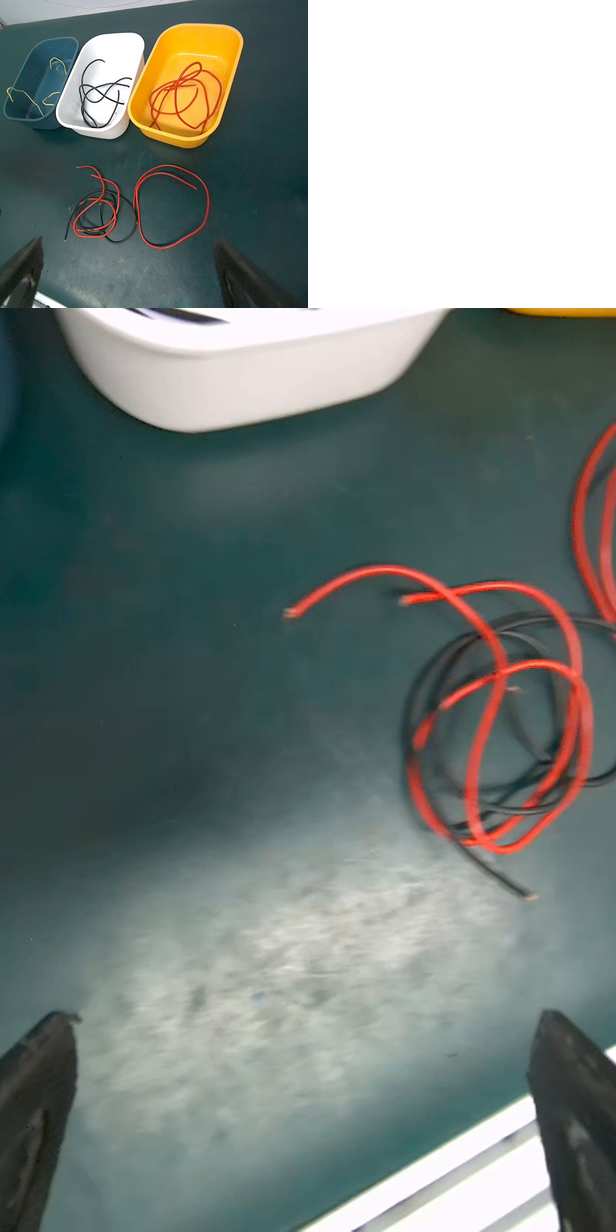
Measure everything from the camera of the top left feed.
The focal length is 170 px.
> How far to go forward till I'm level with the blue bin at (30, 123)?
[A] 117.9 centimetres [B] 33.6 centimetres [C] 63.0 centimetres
B
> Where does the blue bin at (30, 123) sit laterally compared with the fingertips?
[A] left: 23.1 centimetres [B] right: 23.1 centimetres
A
